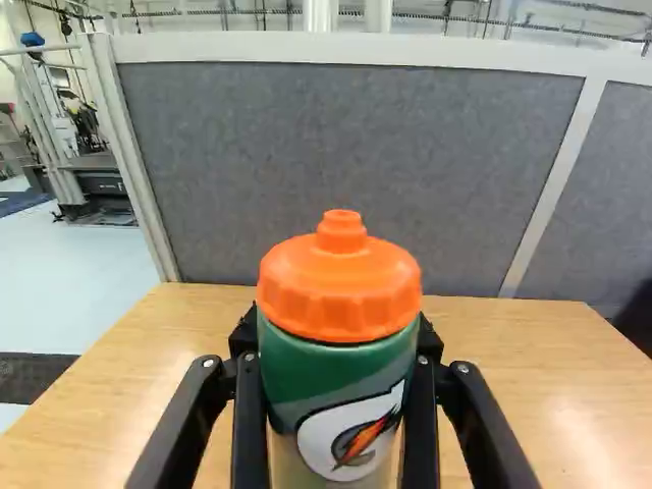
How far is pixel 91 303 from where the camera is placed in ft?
5.109

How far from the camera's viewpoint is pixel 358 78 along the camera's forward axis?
0.410 m

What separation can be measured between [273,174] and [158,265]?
0.368 m

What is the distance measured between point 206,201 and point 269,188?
145 millimetres

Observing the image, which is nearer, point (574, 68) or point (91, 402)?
point (91, 402)

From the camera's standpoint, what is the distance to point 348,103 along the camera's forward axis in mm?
429

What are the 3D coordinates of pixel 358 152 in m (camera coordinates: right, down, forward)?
(0.046, -0.198, 0.469)

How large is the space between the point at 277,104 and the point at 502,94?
0.393 metres

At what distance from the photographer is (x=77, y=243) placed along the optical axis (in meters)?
2.272

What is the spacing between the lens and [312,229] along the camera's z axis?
553mm

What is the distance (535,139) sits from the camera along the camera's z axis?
44.0 centimetres

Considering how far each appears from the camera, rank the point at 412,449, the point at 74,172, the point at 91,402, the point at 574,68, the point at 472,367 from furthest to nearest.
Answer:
the point at 74,172 → the point at 574,68 → the point at 91,402 → the point at 472,367 → the point at 412,449

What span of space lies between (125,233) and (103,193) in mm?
513

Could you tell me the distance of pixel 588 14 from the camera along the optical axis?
3.378 meters

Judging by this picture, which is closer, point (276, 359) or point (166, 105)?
point (276, 359)

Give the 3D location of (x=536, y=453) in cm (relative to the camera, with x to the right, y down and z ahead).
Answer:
(26.3, 25.9, 30.2)

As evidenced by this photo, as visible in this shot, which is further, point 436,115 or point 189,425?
point 436,115

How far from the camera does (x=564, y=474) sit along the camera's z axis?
28.1 cm

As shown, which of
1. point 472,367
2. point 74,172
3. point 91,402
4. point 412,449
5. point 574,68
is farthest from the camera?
point 74,172

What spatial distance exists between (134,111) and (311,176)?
34.6 cm

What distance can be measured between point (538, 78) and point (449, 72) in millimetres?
151

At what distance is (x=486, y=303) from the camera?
0.568 meters

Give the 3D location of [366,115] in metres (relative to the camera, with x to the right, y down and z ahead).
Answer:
(0.058, -0.251, 0.437)
